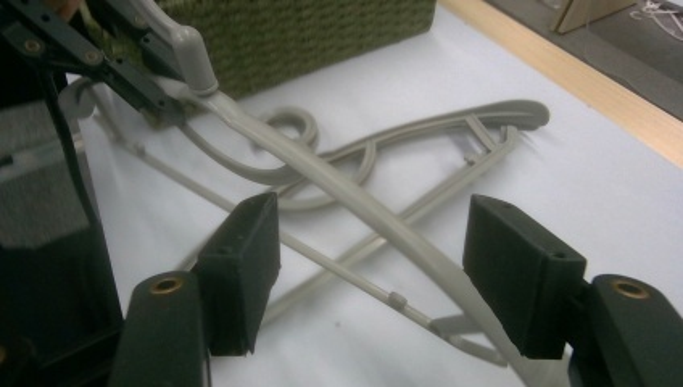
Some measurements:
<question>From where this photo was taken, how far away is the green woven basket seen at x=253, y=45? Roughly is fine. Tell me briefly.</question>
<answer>The depth is 36 cm.</answer>
